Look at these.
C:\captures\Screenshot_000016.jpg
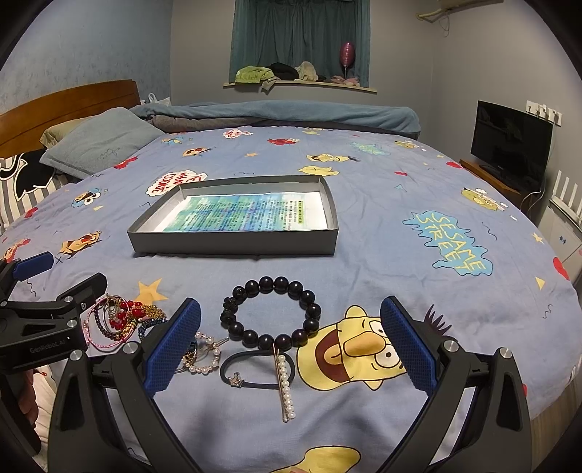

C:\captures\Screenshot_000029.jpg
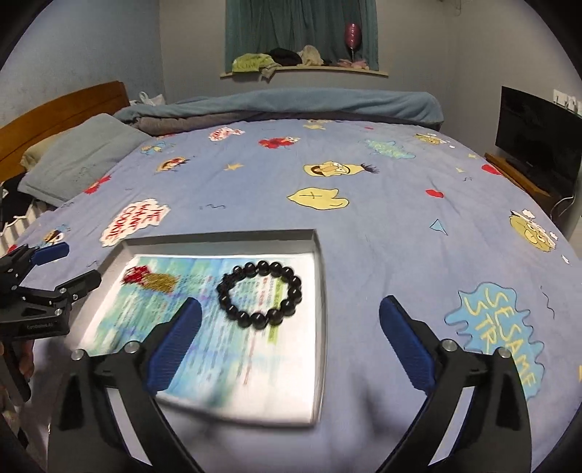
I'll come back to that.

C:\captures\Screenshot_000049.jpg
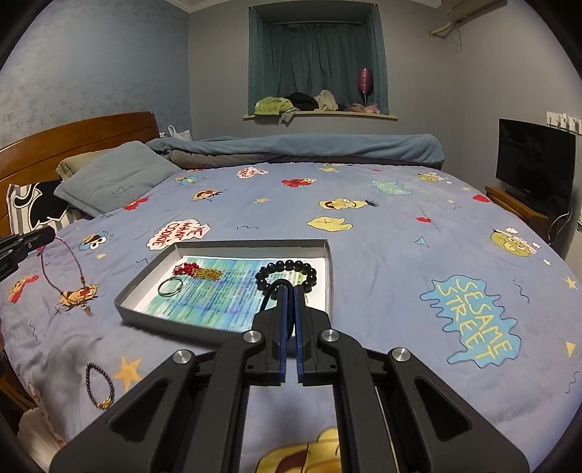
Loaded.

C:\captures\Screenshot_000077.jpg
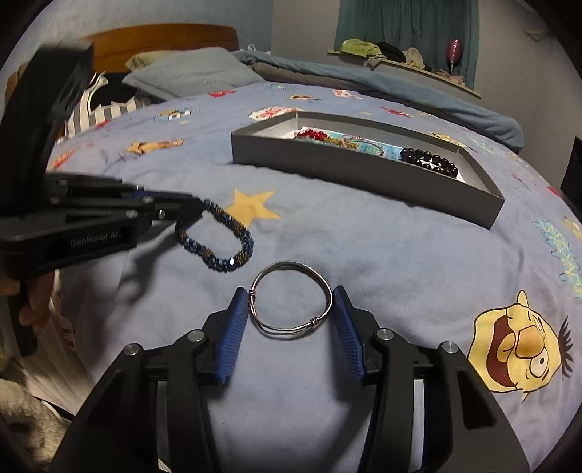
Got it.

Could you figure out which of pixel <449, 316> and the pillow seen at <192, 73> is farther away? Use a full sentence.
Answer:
Between pixel <449, 316> and the pillow seen at <192, 73>, the one lying at greater depth is the pillow seen at <192, 73>.
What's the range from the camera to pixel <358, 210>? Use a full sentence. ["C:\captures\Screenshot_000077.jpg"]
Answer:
Judging by eye, pixel <358, 210> is 16.7 cm from the camera.
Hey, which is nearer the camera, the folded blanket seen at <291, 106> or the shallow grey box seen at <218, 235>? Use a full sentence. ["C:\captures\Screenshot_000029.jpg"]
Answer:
Of the folded blanket seen at <291, 106> and the shallow grey box seen at <218, 235>, the camera is closer to the shallow grey box.
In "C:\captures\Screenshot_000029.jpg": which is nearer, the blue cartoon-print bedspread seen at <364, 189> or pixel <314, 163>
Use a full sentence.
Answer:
Between the blue cartoon-print bedspread seen at <364, 189> and pixel <314, 163>, the one that comes first in depth is the blue cartoon-print bedspread seen at <364, 189>.
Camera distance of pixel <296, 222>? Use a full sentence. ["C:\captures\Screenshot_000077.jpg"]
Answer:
From where the picture was taken, pixel <296, 222> is about 16.0 cm away.
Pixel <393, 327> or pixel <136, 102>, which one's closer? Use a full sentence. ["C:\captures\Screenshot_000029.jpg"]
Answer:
Depth-wise, of pixel <136, 102> and pixel <393, 327>, the nearer is pixel <393, 327>.
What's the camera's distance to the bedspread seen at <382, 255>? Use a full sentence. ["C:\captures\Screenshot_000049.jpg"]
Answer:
Measured from the camera, the bedspread seen at <382, 255> is 35.6 cm away.
